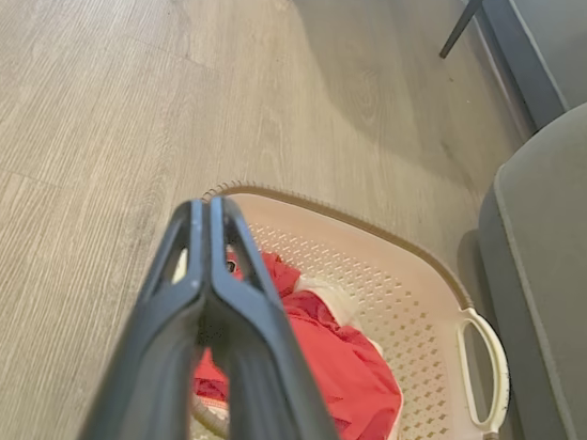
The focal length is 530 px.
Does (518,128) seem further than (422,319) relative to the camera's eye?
Yes

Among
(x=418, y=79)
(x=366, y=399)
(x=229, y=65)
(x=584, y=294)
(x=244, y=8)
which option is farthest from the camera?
(x=418, y=79)

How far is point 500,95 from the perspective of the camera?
3.850 ft

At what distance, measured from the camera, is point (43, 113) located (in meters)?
0.611

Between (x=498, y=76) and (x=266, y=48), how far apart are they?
0.609 m

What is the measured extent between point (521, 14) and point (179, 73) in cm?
85.1

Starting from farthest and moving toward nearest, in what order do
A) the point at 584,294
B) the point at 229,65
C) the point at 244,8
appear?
1. the point at 244,8
2. the point at 229,65
3. the point at 584,294

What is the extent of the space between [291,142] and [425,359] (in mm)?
369

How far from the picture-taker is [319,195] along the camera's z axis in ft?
2.477

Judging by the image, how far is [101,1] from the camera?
0.769m

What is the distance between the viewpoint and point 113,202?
0.591 m

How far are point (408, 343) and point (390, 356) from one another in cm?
2.8

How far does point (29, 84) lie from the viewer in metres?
0.625

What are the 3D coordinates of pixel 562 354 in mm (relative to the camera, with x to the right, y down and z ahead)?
(273, 135, 595)

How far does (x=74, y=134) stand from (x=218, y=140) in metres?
0.200

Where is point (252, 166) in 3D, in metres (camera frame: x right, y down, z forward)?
(-0.058, -0.076, 0.728)

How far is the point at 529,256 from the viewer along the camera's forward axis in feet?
2.189

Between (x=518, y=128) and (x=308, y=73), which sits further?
(x=518, y=128)

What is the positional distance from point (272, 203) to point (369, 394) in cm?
20.2

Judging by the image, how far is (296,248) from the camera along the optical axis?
566 millimetres

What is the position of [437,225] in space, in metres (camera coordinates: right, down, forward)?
(0.215, 0.005, 0.836)

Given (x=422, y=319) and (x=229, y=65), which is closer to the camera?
(x=422, y=319)

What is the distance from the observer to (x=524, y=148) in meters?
0.731
